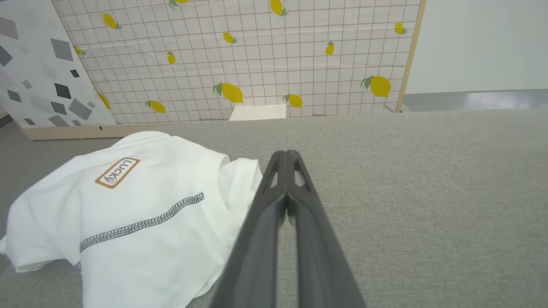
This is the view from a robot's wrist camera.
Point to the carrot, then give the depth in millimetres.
I can't answer that: there isn't a carrot in the photo.
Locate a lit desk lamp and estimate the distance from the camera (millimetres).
This photo doesn't show any lit desk lamp.
